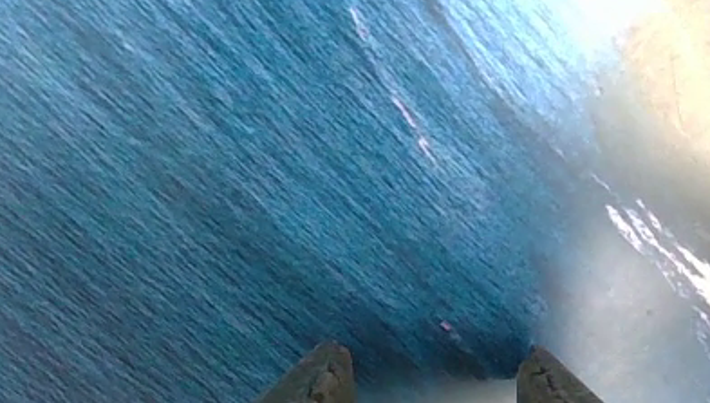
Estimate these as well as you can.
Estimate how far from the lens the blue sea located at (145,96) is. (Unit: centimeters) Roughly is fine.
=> 14 centimeters
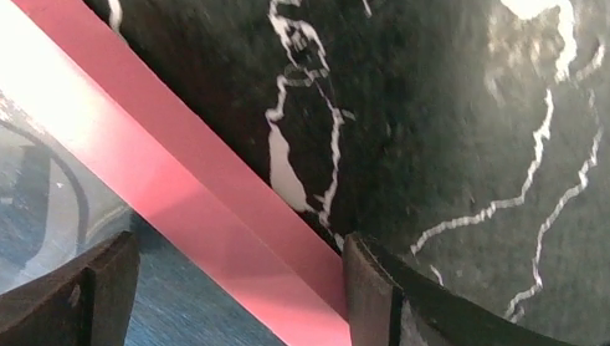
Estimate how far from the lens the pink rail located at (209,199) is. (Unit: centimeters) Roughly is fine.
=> 13 centimeters
